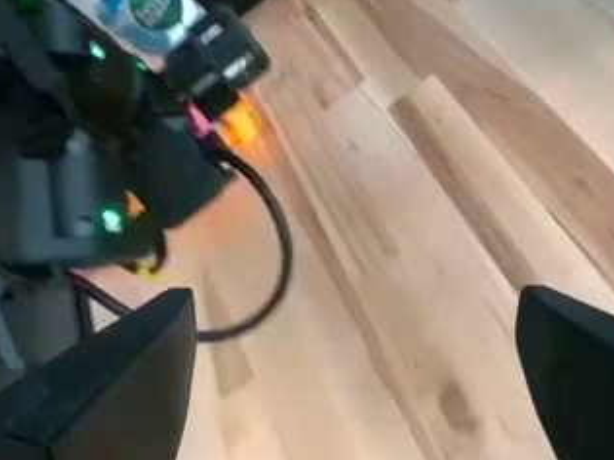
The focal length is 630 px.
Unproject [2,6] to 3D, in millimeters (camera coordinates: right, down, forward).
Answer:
(-127, -93, 259)

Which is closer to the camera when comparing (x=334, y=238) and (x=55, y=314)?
(x=334, y=238)

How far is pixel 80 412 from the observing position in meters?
0.065

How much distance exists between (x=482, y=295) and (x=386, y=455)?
0.112 meters

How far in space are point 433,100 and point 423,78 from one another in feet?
0.082

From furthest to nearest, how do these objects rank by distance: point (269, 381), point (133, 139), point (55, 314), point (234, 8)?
point (55, 314)
point (234, 8)
point (269, 381)
point (133, 139)

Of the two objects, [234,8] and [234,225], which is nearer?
[234,225]

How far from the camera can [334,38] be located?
0.557 meters

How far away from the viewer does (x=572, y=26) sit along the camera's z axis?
434 mm

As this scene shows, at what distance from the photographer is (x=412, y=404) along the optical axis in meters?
0.385

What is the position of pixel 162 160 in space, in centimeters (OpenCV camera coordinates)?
(-8.5, -4.1, 37.3)

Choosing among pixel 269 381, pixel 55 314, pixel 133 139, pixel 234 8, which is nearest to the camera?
pixel 133 139

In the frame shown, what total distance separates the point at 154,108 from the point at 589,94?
0.276 meters

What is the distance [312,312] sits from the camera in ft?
1.476

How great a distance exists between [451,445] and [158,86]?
0.277m

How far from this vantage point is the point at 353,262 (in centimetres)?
44.9

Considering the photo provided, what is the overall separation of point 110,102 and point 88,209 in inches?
2.86

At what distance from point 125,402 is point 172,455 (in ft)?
0.076

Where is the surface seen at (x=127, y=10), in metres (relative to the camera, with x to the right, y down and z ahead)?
(-0.141, -0.173, 0.491)

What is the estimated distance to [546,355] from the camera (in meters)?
0.096

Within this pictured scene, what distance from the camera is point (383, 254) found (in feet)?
1.442

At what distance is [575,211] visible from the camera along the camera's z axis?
38.1 centimetres

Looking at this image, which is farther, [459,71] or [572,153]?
[459,71]
